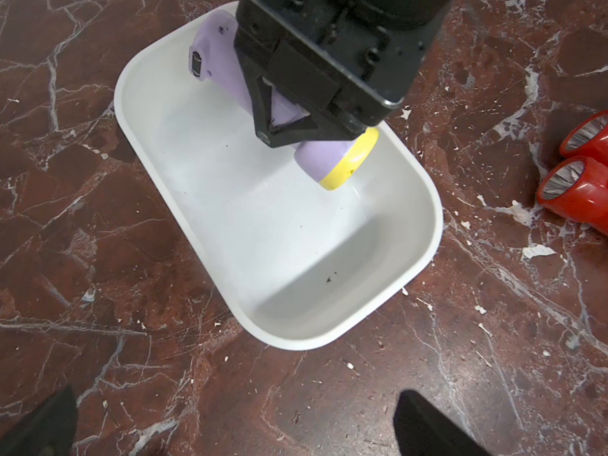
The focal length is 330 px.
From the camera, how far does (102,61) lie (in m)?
0.300

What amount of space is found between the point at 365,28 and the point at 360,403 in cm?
24.4

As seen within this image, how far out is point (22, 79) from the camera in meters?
0.278

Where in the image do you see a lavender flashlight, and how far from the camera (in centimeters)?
(332, 156), 20.2 centimeters

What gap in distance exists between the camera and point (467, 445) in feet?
0.265

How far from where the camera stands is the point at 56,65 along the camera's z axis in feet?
0.949

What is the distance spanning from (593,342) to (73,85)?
504 mm

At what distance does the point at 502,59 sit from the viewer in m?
0.384

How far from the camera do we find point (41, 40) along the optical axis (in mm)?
293

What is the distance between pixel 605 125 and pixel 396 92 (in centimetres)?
30.0

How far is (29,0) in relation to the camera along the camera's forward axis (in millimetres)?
301

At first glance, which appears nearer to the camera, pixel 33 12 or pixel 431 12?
pixel 431 12

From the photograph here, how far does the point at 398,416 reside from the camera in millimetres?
102

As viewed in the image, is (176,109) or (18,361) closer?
(18,361)

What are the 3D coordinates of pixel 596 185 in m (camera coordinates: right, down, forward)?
(0.220, -0.031, 0.308)

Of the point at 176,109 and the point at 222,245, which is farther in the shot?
the point at 176,109

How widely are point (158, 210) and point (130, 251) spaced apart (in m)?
0.041

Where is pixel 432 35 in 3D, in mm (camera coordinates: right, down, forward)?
(47, -69, 137)
